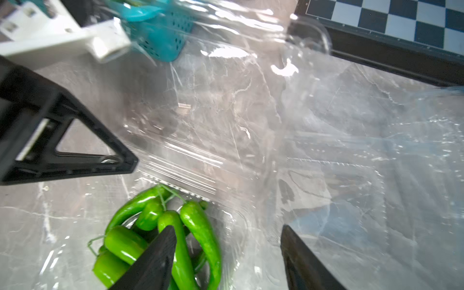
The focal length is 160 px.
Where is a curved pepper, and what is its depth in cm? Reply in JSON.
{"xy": [134, 206], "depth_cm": 19.2}
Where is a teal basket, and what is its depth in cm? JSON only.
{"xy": [157, 26], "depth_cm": 20.3}
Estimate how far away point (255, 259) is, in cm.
18.9
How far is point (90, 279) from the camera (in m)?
0.190
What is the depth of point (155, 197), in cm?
19.1
